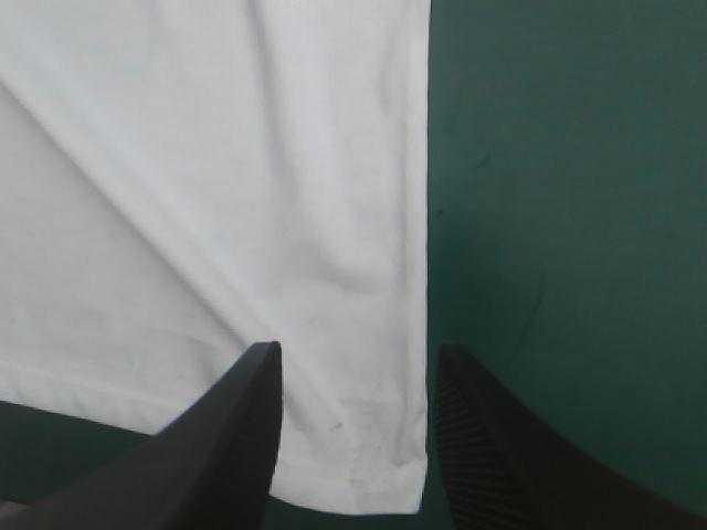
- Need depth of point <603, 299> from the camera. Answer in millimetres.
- 252 millimetres.
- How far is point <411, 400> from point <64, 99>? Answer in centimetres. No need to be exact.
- 24 centimetres.
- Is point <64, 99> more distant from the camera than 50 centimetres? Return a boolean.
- False
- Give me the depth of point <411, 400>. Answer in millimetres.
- 262 millimetres.
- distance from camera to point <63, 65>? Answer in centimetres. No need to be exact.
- 30 centimetres.
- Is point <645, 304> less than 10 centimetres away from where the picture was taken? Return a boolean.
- False
